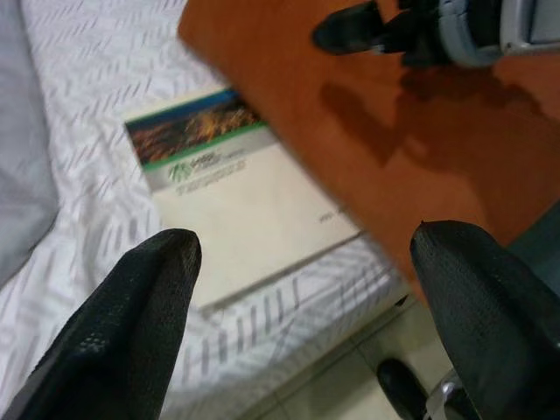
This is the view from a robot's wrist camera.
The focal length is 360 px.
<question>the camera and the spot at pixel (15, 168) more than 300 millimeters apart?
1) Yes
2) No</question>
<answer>1</answer>
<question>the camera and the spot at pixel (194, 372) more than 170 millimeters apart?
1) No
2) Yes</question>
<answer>2</answer>
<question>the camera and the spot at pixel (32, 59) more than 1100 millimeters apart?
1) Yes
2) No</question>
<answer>2</answer>
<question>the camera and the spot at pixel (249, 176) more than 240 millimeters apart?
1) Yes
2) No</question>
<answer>1</answer>
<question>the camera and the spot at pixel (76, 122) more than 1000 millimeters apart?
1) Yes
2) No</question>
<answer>2</answer>
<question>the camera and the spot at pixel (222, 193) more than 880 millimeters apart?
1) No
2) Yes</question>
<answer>1</answer>
